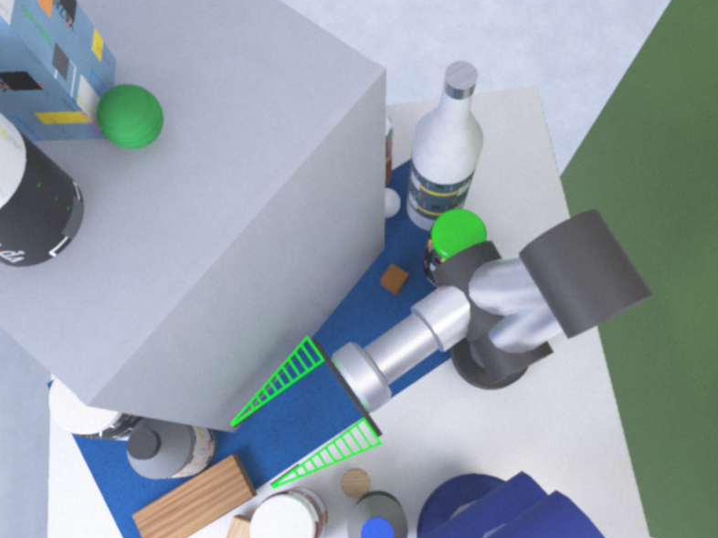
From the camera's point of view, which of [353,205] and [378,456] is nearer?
[353,205]

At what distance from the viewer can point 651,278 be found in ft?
3.016

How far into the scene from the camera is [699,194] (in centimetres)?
76.6

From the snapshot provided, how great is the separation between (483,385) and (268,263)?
36.2 cm

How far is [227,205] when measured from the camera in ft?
1.377

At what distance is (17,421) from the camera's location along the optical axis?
101.4 cm

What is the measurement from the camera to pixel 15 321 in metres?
0.401

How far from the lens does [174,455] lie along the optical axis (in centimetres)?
64.0

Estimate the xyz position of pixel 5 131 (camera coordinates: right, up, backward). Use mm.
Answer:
(-192, 74, -334)

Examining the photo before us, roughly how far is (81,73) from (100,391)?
0.674 feet

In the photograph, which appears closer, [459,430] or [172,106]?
[172,106]

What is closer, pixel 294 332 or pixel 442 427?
pixel 294 332

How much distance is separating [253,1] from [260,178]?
0.149 m

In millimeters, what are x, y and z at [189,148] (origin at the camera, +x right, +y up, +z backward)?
(-119, 85, -434)

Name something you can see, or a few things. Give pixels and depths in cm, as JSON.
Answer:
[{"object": "cylinder", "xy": [355, 482], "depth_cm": 71.6}, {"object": "bottle", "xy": [170, 448], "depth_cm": 63.5}, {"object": "block", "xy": [394, 279], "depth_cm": 78.9}, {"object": "ball", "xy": [130, 116], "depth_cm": 39.9}]

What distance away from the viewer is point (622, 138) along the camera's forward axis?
95.3cm

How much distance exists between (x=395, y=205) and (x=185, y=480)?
1.424ft

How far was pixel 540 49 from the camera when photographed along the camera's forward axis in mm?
1684
